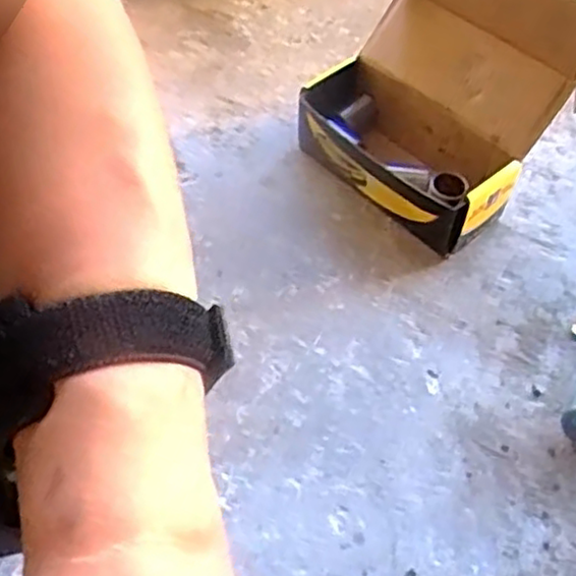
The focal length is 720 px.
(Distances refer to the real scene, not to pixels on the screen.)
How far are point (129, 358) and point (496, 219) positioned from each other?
44.6 centimetres

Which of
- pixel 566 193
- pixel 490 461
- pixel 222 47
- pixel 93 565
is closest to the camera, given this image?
pixel 93 565

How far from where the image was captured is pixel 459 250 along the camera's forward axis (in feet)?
1.84

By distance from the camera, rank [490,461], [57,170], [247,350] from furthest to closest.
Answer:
1. [247,350]
2. [490,461]
3. [57,170]

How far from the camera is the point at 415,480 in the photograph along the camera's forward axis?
1.536ft

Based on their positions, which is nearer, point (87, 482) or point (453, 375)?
point (87, 482)

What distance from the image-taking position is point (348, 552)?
44.5cm

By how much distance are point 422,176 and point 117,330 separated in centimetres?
40.9

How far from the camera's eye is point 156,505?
183 millimetres

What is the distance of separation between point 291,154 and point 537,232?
21.8 centimetres

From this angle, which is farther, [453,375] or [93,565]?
[453,375]

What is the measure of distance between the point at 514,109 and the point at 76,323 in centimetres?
43.1

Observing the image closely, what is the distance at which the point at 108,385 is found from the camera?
0.19 metres

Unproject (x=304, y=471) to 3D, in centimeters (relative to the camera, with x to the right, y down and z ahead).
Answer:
(1.1, 12.0, 47.4)

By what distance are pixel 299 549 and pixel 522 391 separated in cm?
19.0

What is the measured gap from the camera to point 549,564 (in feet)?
1.44

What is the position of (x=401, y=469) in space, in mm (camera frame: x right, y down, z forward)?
(74, 118, 472)

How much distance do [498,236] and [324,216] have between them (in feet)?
0.47

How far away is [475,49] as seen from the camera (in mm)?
559

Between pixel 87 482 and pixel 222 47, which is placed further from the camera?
pixel 222 47

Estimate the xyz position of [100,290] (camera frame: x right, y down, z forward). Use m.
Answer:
(-0.051, 0.001, 0.199)

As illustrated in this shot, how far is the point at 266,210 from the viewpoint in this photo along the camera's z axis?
60.2 centimetres

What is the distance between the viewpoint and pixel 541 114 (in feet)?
1.70
